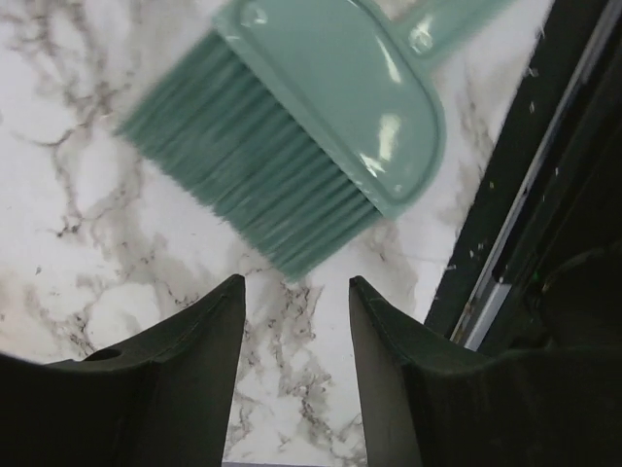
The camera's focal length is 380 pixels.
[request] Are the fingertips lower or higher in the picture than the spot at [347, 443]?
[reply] The fingertips are higher in the picture.
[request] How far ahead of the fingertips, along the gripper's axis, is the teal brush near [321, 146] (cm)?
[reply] 6.5 centimeters in the pointing direction.
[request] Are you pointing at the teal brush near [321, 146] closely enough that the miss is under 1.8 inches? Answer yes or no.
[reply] yes
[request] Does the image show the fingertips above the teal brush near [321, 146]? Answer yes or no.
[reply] No.
